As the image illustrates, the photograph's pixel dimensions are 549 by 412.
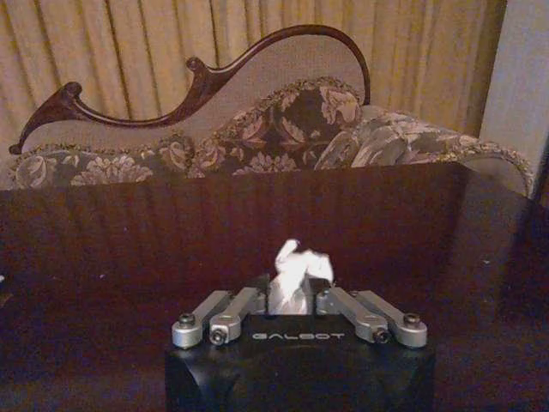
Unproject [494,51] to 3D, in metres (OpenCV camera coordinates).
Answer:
(1.405, -0.985, 2.088)

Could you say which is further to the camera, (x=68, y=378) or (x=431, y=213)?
(x=431, y=213)

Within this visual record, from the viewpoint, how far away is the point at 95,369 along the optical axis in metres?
0.197

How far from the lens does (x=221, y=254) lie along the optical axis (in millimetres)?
303

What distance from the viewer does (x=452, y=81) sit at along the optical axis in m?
2.160

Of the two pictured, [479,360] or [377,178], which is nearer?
[479,360]

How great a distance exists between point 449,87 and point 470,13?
16.59 inches

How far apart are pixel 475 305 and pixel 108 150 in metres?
1.490

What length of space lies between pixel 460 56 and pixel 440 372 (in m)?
2.445

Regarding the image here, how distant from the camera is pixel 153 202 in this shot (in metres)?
0.411

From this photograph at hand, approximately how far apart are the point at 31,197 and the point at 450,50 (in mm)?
2390

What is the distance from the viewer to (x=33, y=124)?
1.525 metres

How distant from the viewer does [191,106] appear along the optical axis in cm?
157.8

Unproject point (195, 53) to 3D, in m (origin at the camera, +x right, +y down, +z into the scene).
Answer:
(-0.437, -0.895, 1.935)

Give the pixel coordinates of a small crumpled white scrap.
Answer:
[296, 273]

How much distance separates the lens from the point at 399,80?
2.139 metres

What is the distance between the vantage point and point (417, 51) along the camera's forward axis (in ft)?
6.773

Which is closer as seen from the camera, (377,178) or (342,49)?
(377,178)
